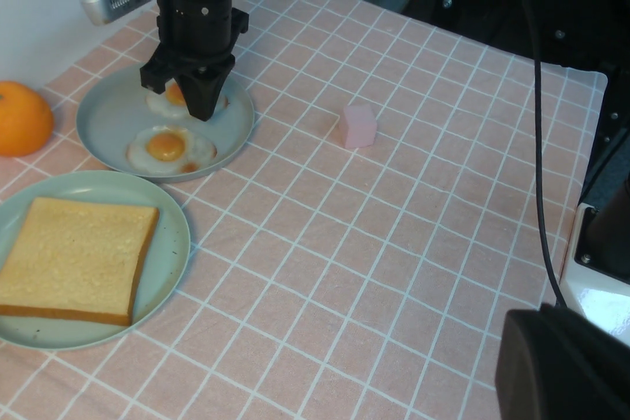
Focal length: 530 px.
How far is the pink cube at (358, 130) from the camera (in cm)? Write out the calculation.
True size: about 5.2 cm
Edges: (355, 105), (360, 147)
Size in the image = sqrt((360 - 355)^2 + (147 - 105)^2) = 42 px
Depth = focal length * true size / size in the image = 530 * 5.2 / 42 = 65.6 cm
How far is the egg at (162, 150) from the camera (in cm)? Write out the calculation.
True size: about 9.7 cm
Edges: (126, 153), (215, 147)
Size in the image = sqrt((215 - 126)^2 + (153 - 147)^2) = 89 px
Depth = focal length * true size / size in the image = 530 * 9.7 / 89 = 57.8 cm
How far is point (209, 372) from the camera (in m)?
0.447
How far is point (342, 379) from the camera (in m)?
0.460
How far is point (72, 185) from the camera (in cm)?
53.2
